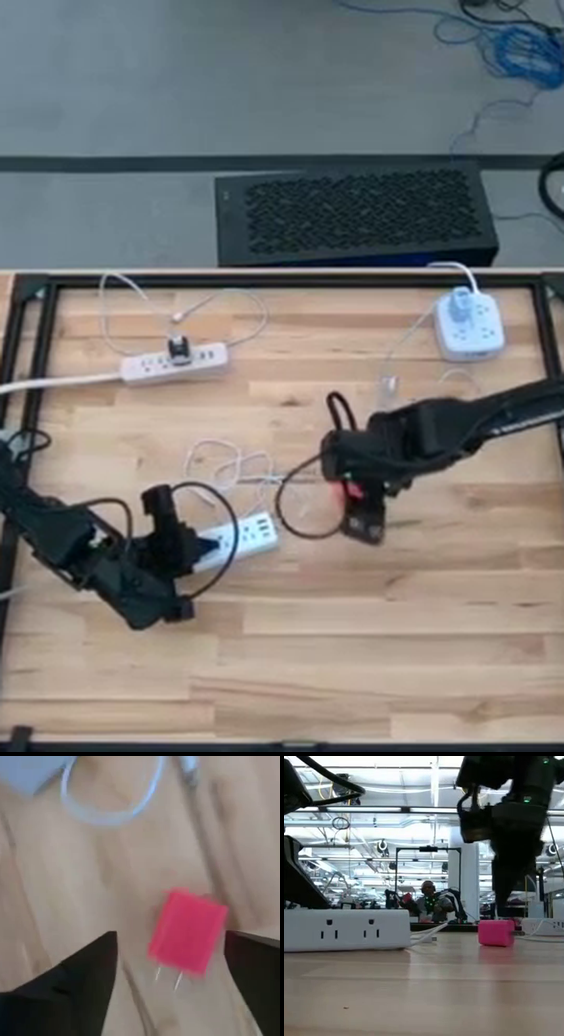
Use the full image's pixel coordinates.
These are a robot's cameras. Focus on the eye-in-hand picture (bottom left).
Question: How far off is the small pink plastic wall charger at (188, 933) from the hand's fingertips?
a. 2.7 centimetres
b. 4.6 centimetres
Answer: a

